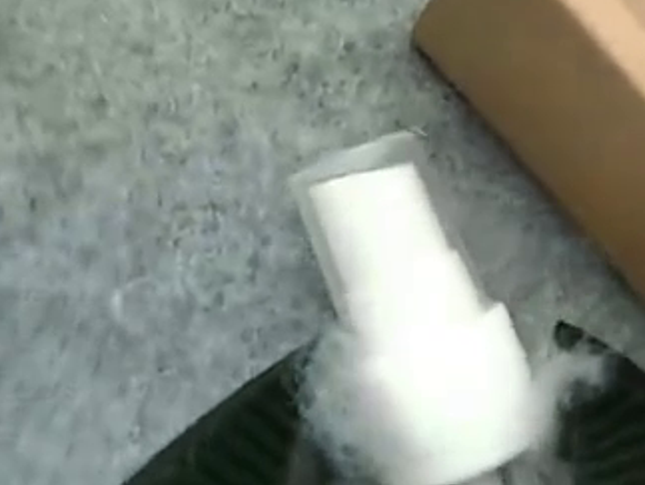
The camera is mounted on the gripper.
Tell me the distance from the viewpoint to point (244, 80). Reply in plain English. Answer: 4.8 in.
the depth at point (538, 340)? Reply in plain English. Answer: I'd estimate 4.9 in.
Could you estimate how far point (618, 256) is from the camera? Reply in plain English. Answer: 4.8 in.
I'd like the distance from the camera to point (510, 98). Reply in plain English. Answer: It's about 4.4 in away.
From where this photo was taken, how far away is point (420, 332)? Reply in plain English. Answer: The camera is 4.2 in from point (420, 332).
